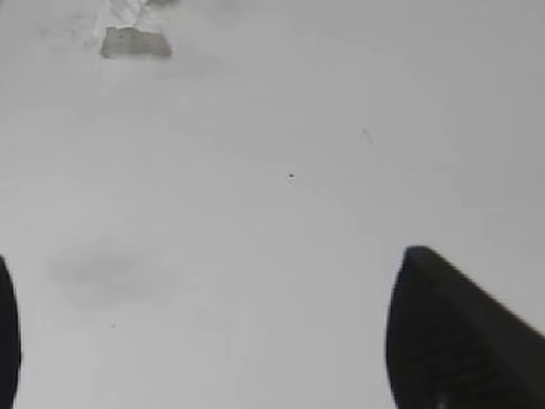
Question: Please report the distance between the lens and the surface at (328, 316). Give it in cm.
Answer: 36.0 centimetres.

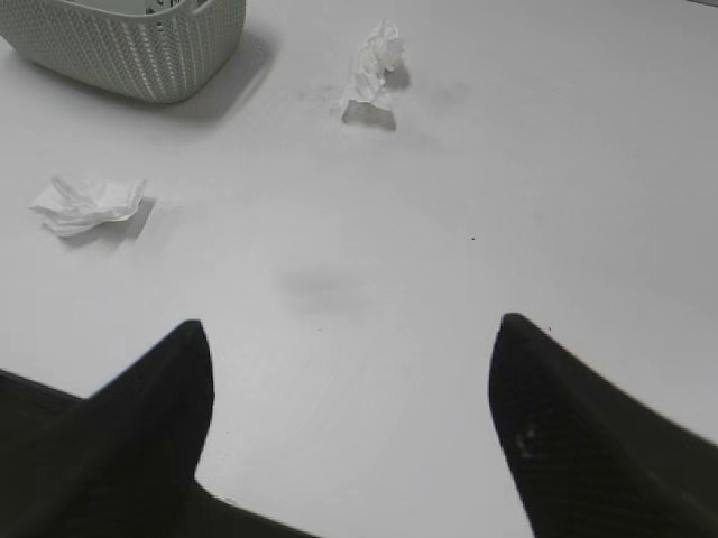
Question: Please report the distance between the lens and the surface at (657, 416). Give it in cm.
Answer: 8.2 centimetres.

